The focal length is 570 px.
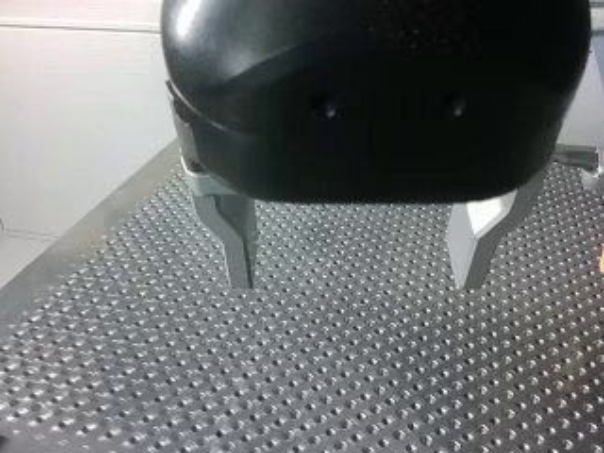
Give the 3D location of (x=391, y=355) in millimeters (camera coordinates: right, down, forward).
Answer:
(78, 113, 494)

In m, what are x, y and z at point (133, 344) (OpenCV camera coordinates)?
(-0.151, 0.105, 0.513)

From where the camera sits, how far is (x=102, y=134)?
1656 mm

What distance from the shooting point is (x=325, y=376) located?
0.47m

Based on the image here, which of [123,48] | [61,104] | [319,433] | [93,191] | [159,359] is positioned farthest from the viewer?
[93,191]

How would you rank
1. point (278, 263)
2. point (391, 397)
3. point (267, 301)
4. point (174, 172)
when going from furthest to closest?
point (174, 172) → point (278, 263) → point (267, 301) → point (391, 397)

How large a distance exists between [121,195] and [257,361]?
362 mm

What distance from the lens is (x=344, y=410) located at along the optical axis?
445 millimetres

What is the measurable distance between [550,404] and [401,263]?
0.22 meters

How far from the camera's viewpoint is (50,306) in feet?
1.84

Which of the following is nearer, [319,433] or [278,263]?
[319,433]

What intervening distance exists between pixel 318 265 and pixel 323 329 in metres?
0.10

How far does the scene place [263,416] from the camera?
0.44 meters

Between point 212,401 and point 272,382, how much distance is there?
5.1 cm

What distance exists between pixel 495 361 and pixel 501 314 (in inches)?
2.64

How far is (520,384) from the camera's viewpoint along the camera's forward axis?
1.521ft

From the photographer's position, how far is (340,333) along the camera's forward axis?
1.714 feet

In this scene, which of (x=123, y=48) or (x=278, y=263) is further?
(x=123, y=48)

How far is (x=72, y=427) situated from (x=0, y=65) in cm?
148.5

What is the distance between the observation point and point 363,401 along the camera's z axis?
452 mm

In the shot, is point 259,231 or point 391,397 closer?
point 391,397

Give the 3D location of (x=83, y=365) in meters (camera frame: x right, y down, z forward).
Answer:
(-0.187, 0.119, 0.495)

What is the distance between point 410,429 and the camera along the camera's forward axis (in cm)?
43.1
